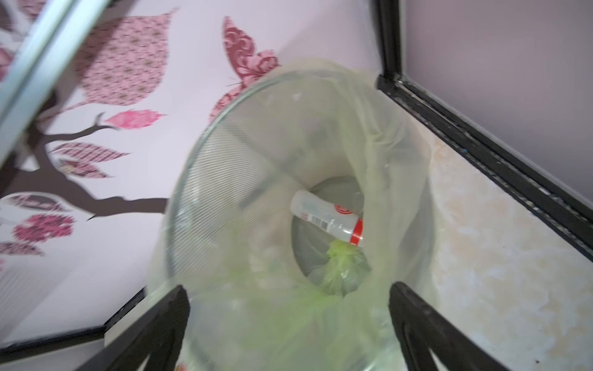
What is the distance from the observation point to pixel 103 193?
0.408 m

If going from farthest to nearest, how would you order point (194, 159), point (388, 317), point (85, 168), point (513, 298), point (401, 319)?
point (85, 168), point (513, 298), point (194, 159), point (388, 317), point (401, 319)

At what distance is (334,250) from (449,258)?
0.601 feet

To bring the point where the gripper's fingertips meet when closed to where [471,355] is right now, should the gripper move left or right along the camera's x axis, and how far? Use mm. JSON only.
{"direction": "right", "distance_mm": 51}

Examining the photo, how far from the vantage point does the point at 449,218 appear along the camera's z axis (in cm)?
34.3

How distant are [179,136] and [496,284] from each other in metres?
0.560

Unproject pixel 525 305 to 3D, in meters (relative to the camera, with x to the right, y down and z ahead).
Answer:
(0.316, 0.161, 0.277)

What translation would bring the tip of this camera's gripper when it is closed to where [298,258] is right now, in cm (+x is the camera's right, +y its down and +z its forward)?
(2.3, 11.1, 33.9)

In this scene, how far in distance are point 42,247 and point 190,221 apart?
1.416 ft

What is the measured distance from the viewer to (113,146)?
356 millimetres

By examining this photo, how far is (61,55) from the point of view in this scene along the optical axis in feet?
0.722

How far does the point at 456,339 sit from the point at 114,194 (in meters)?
0.538

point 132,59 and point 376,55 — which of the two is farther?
point 376,55

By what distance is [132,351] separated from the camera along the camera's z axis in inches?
2.49

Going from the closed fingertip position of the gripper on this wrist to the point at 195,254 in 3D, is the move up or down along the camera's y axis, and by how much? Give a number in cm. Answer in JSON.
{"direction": "down", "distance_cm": 3.4}

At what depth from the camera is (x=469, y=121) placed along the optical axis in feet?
1.332

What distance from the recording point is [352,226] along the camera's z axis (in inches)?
14.65

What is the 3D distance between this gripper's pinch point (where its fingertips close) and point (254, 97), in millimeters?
210

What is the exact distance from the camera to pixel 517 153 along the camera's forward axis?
0.358 m

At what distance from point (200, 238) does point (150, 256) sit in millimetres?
485

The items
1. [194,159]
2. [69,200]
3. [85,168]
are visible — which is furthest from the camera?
[69,200]

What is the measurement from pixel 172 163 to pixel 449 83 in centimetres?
56.6

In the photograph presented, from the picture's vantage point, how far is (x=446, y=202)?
13.81 inches

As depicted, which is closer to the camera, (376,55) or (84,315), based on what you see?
(376,55)

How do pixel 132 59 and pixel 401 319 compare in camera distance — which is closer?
pixel 401 319

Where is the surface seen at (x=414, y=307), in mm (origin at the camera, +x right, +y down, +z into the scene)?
(47, 45, 76)

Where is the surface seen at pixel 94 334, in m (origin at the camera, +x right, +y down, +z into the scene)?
(-0.666, 0.513, 0.714)
